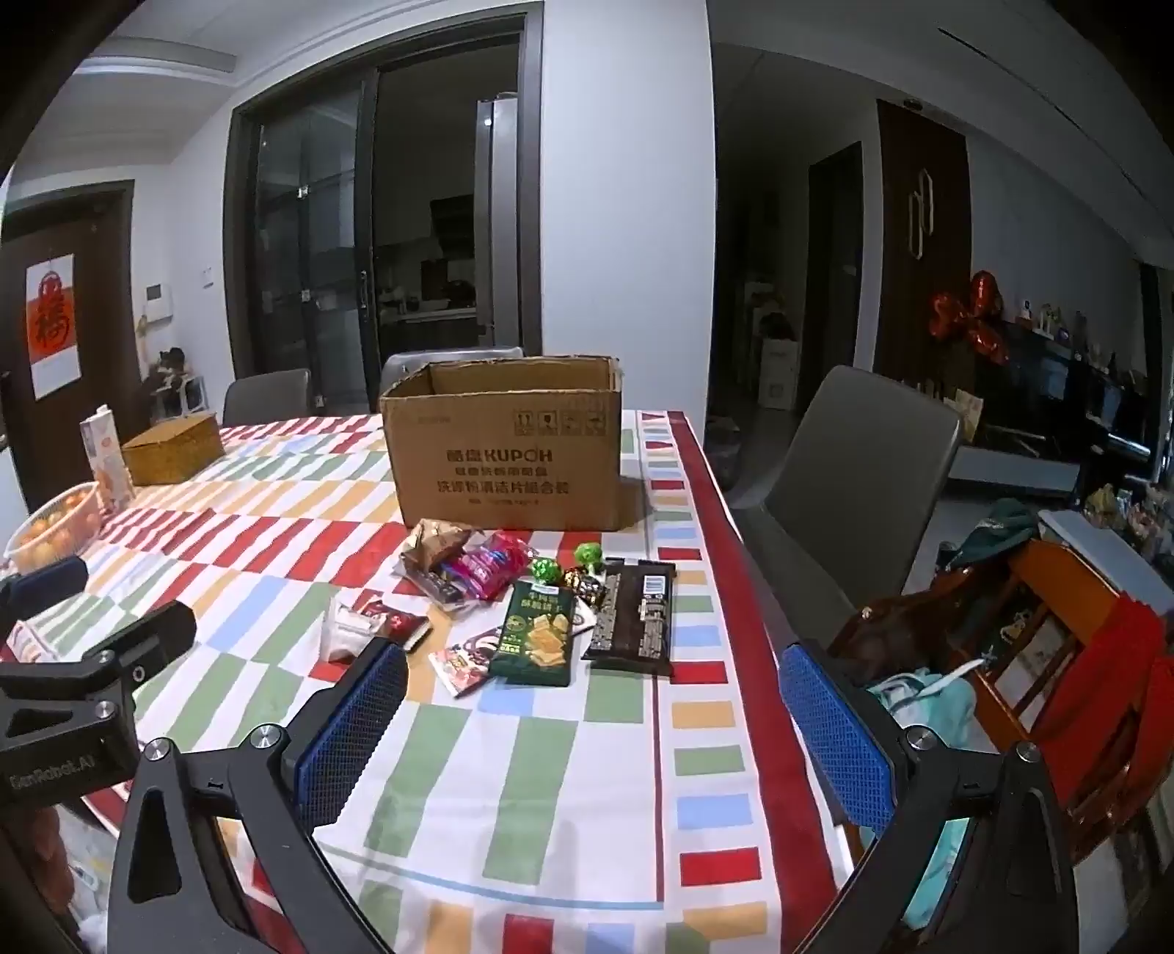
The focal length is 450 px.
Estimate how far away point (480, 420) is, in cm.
40.1
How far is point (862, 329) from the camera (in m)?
2.20
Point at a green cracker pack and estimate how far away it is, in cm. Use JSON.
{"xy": [534, 643], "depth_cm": 30.0}
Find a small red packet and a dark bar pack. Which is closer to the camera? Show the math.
Small red packet: at (463, 661), depth: about 29.1 cm
Dark bar pack: at (635, 617), depth: about 32.7 cm
Compare the depths: 29.1 < 32.7
Answer: small red packet
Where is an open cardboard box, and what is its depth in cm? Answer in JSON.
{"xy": [507, 448], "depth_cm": 41.5}
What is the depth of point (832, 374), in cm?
78.6
